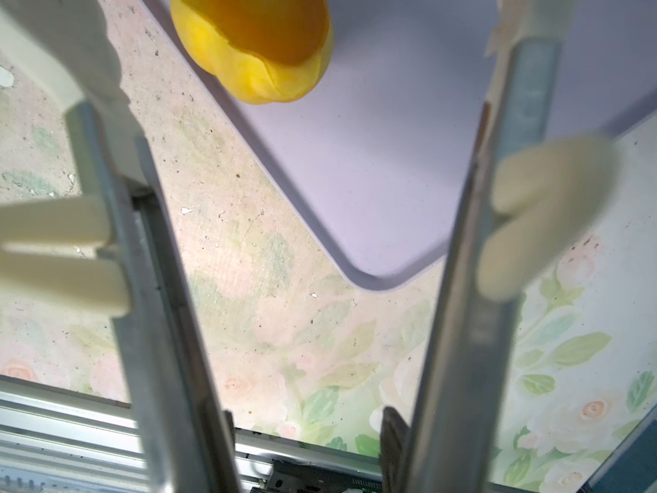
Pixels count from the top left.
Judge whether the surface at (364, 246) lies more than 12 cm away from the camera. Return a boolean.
True
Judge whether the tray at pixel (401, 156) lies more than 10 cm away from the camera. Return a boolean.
True
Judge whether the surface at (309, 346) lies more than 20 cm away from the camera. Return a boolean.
True
